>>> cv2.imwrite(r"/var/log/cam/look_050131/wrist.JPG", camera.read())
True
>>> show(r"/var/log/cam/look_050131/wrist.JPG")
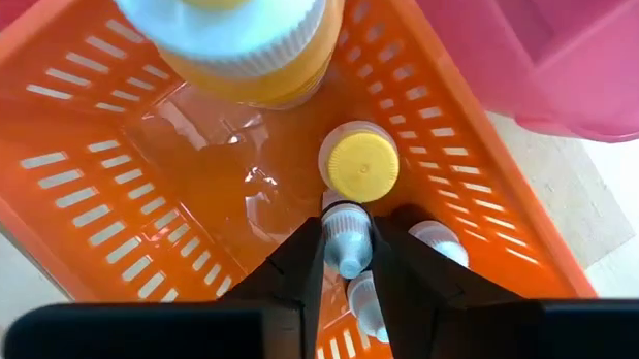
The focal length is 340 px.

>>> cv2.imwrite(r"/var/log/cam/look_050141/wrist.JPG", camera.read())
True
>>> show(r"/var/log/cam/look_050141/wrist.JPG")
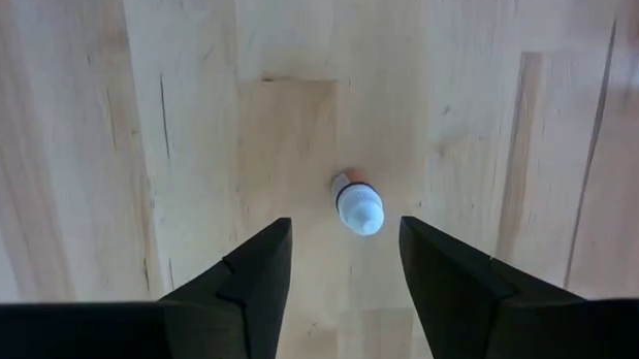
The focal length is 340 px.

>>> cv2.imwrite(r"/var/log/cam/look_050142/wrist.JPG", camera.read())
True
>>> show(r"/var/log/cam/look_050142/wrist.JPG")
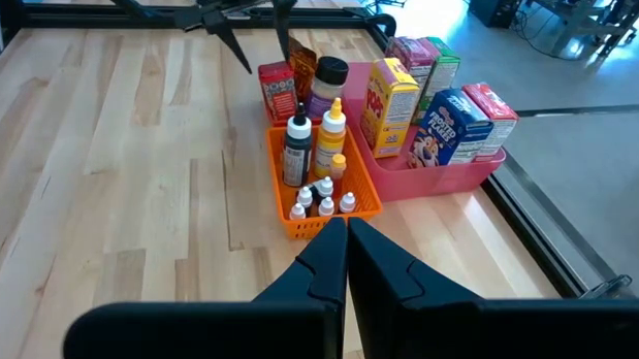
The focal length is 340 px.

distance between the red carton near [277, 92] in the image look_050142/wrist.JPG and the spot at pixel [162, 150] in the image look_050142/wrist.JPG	18.0 cm
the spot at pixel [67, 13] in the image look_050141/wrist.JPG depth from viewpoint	13.8 cm
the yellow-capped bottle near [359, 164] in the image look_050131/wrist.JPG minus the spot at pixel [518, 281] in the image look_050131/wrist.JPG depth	-3.6 cm
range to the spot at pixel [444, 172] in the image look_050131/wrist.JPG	11.8 cm
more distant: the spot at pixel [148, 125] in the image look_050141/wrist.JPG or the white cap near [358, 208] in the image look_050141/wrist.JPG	The spot at pixel [148, 125] in the image look_050141/wrist.JPG
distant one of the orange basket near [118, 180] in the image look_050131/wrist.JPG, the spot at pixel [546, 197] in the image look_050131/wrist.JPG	The spot at pixel [546, 197] in the image look_050131/wrist.JPG
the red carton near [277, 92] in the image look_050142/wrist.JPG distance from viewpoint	46.2 cm
